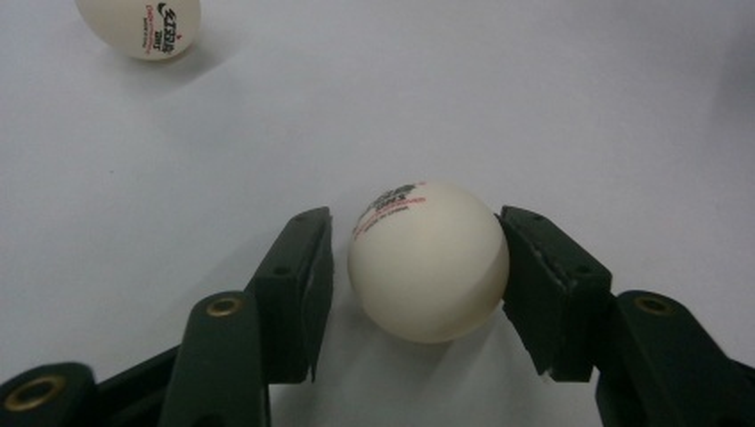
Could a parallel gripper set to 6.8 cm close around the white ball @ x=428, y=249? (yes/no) yes
